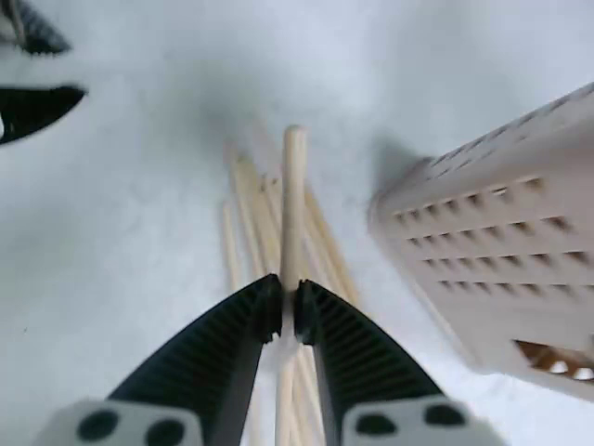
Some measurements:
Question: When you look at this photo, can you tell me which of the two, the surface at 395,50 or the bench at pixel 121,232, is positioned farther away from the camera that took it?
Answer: the surface at 395,50

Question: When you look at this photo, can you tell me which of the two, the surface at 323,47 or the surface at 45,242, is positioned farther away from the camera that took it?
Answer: the surface at 323,47

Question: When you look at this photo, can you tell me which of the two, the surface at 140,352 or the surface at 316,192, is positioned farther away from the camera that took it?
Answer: the surface at 316,192

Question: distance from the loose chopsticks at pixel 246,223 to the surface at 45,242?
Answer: 103 mm

